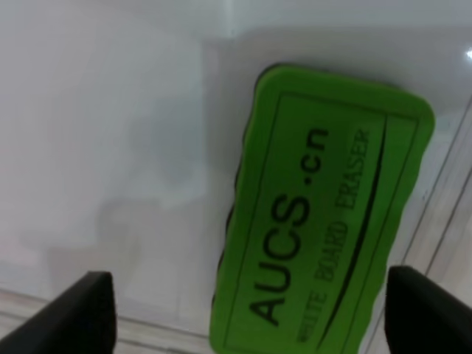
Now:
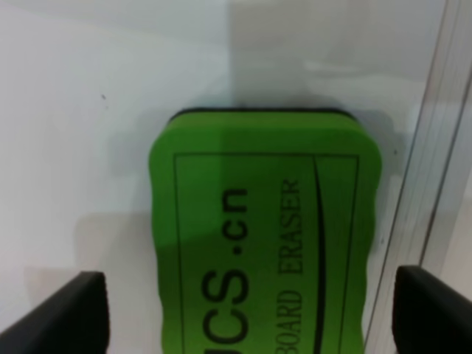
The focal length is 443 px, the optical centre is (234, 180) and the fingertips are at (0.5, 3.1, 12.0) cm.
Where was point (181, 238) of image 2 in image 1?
[266, 163]
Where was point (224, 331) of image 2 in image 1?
[279, 248]
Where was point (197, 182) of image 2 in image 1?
[291, 119]
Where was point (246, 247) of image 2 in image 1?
[315, 179]
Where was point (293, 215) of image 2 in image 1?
[358, 159]
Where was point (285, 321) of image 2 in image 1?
[330, 247]
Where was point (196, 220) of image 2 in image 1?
[281, 150]
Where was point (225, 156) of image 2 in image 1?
[319, 102]
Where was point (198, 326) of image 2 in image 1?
[260, 241]
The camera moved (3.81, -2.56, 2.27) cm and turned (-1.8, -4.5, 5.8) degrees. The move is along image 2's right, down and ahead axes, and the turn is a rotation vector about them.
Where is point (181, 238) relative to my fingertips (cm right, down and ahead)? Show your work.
In image 1: (266, 163)
Lens distortion: small
Corrected for the turn = (266, 163) rotated by (1.8, 4.5, -5.8) degrees = (299, 144)
Shift in x = 299 − 181 = 118 px
Pixels from centre = 299 − 234 = 65 px
Depth = (focal length × move right − pixels from centre × move ahead) ÷ shift = (443 × 3.81 − 65 × 2.27) ÷ 118 = (1687.83 − 147.55) ÷ 118 = 1540.28 ÷ 118 = 13.1 cm
Right of the camera = (x − centre x) × depth ÷ focal length = (181 − 234) × 13.1 ÷ 443 = -1.6 cm
Down from the camera = (y − centre y) × depth ÷ focal length = (238 − 180) × 13.1 ÷ 443 = 1.7 cm
Offset = (right, down, depth) − fingertips = (-1.6, 1.7, 13.1) − (0.5, 3.1, 12.0) = (-2.1, -1.4, 1.1) cm
Between the fingers? no
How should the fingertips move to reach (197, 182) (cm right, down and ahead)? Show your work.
In image 1: (291, 119)
Lens distortion: small
Corrected for the turn = (291, 119) rotated by (1.8, 4.5, -5.8) degrees = (320, 97)
Shift in x = 320 − 197 = 123 px
Pixels from centre = 320 − 234 = 86 px
Depth = (focal length × move right − pixels from centre × move ahead) ÷ shift = (443 × 3.81 − 86 × 2.27) ÷ 123 = (1687.83 − 195.22) ÷ 123 = 1492.61 ÷ 123 = 12.1 cm
Right of the camera = (x − centre x) × depth ÷ focal length = (197 − 234) × 12.1 ÷ 443 = -1.0 cm
Down from the camera = (y − centre y) × depth ÷ focal length = (182 − 180) × 12.1 ÷ 443 = 0.1 cm
Offset = (right, down, depth) − fingertips = (-1.0, 0.1, 12.1) − (0.5, 3.1, 12.0) = (-1.5, -3.0, 0.1) cm
Between the fingers? no
